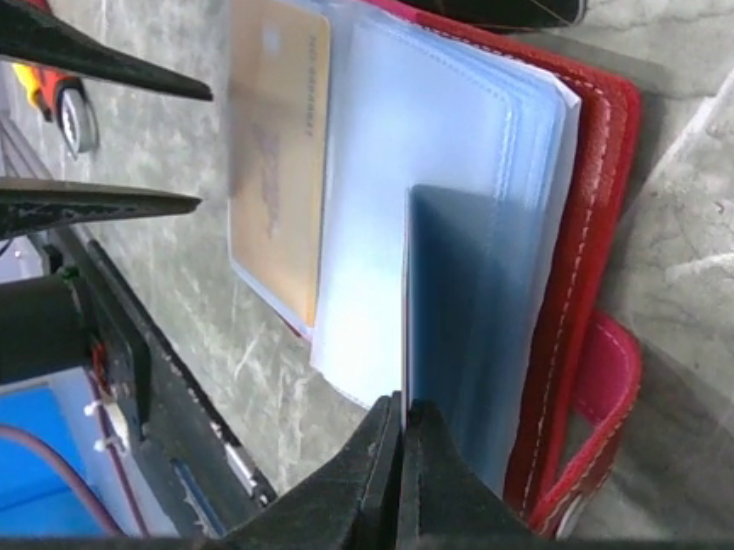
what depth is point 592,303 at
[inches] 5.1
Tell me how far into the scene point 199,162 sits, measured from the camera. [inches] 11.6
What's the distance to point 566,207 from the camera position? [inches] 5.0
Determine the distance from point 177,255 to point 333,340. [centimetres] 16.9
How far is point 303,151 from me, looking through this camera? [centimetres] 19.8
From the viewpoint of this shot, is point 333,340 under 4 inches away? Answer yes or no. No
